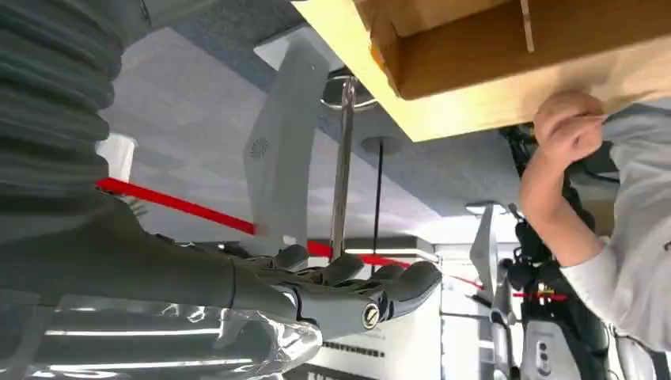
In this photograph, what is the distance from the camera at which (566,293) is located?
1.566 metres

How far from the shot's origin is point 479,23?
0.858ft

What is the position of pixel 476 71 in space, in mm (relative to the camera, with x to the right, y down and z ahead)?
(104, -89, 251)

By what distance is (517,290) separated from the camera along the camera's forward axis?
1.725 metres

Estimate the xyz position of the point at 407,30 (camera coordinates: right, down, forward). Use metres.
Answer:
(0.061, -0.138, 0.290)

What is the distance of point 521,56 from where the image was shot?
0.776 feet

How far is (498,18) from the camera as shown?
0.836ft

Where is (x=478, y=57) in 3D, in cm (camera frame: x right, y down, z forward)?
(10.6, -10.1, 25.4)

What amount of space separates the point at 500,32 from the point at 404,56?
75mm

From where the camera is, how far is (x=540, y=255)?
176.8cm

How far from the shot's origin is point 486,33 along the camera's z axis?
256 millimetres

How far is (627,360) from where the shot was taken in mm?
1295

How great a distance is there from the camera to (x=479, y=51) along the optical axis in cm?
25.5
